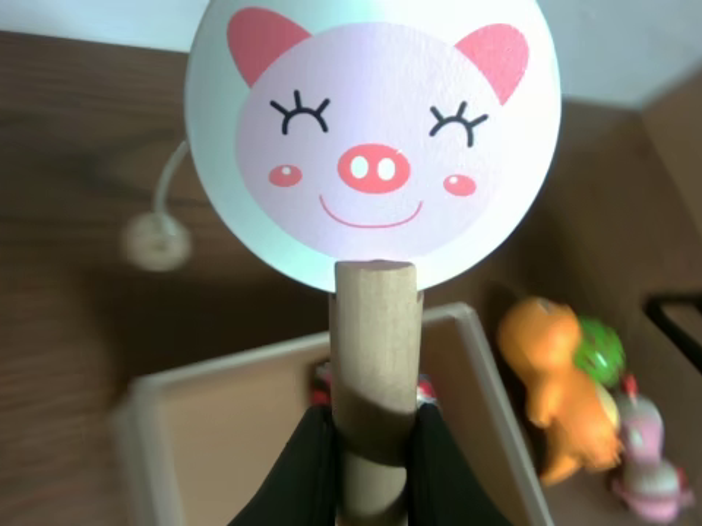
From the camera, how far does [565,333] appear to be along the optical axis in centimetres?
39.6

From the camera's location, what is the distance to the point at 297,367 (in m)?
0.328

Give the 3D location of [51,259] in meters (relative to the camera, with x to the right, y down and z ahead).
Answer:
(-0.175, -0.002, 0.281)

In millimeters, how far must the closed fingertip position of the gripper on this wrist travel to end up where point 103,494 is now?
220

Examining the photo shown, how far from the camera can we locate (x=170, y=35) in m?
0.365

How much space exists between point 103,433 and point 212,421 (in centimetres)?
5.9

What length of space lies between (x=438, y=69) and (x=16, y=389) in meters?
0.275

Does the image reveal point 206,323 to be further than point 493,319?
No

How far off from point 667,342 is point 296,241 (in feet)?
2.219

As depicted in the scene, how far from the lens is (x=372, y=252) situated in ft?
0.262

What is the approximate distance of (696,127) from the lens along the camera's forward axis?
77.5 centimetres

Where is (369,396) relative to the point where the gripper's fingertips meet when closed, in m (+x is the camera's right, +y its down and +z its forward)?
(0.001, -0.011, -0.014)

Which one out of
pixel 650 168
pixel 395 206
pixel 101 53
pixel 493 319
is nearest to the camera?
pixel 395 206

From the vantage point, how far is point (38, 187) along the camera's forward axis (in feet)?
0.962

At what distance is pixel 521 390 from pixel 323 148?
410 mm

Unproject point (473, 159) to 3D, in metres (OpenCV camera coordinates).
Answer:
(0.019, -0.016, 0.074)

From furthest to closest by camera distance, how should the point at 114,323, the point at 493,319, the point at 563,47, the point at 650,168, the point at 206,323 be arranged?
the point at 650,168, the point at 563,47, the point at 493,319, the point at 206,323, the point at 114,323

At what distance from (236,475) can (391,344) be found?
24.5 cm

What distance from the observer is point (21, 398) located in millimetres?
248

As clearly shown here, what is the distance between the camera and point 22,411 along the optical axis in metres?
0.246

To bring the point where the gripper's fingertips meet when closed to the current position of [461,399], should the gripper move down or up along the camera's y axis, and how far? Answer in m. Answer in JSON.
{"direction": "down", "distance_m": 0.053}

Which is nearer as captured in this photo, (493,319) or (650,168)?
(493,319)

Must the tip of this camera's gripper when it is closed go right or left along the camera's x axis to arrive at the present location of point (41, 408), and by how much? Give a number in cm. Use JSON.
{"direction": "left", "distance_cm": 16.3}

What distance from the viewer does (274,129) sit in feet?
0.242

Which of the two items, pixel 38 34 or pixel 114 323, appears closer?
pixel 114 323

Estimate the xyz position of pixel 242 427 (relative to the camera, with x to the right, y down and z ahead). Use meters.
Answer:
(-0.067, 0.102, 0.296)
